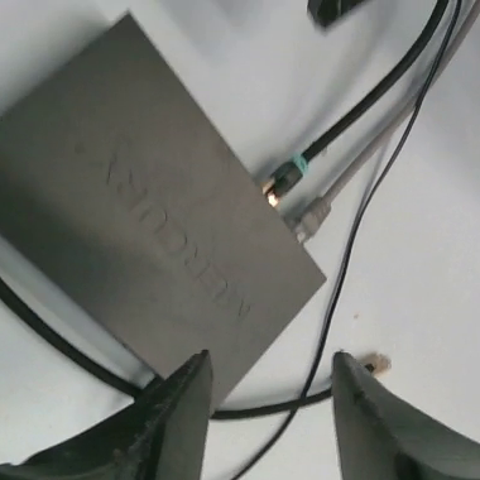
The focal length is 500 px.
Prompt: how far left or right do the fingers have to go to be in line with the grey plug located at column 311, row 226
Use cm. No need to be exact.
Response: Right 2 cm.

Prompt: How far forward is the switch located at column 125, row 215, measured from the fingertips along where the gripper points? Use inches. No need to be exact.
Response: 3 in.

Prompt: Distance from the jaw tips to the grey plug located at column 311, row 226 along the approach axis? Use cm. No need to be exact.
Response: 13 cm.

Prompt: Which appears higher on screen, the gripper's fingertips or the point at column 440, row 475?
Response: The gripper's fingertips.

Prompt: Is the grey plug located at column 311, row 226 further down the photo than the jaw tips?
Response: No.

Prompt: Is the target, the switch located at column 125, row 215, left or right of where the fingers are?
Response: Left.

